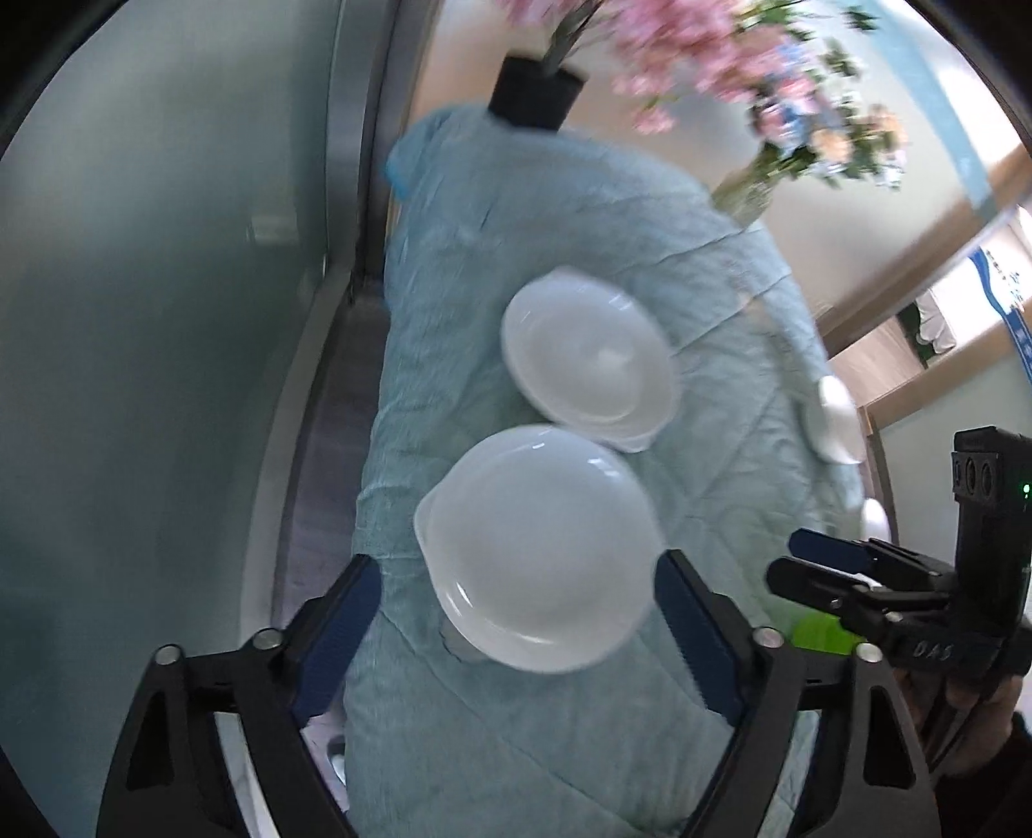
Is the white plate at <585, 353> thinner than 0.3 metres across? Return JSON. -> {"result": true}
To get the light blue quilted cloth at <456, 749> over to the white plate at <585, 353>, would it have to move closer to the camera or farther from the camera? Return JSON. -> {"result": "farther"}
